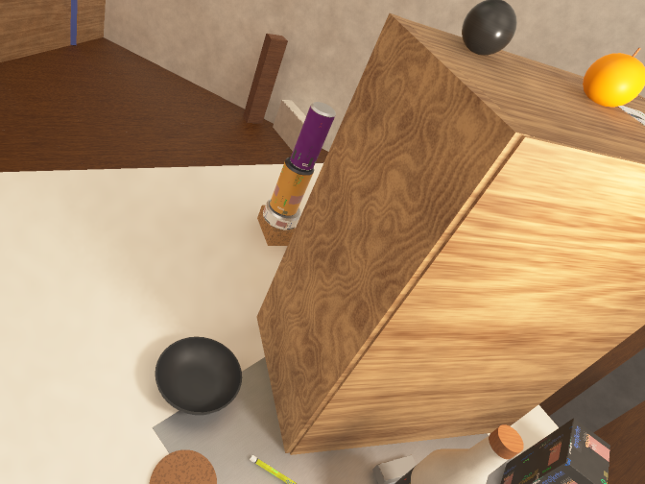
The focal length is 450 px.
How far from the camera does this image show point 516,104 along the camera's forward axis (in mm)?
426

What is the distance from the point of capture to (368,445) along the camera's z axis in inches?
29.97

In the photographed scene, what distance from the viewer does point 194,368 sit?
74.4 cm

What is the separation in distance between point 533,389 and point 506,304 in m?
0.316

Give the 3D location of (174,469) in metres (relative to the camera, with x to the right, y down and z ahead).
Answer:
(-0.208, 0.317, 0.621)

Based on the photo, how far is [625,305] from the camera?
630mm

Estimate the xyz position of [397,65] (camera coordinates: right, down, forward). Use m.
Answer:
(0.082, -0.195, 0.510)

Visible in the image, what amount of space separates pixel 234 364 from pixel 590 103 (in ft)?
2.036

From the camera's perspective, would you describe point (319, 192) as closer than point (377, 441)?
Yes

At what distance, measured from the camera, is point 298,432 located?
66.7 centimetres

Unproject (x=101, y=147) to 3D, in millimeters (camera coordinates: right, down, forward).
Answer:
(-1188, -506, 2360)

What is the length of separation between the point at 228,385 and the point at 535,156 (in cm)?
57.1

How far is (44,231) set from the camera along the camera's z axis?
83.6cm

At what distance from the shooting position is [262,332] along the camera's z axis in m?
0.841

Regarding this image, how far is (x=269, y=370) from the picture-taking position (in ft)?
2.606

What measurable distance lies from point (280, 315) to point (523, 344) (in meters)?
0.368

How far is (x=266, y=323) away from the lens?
0.826m

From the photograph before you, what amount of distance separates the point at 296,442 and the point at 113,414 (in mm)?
272

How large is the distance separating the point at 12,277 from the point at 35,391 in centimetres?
22.6
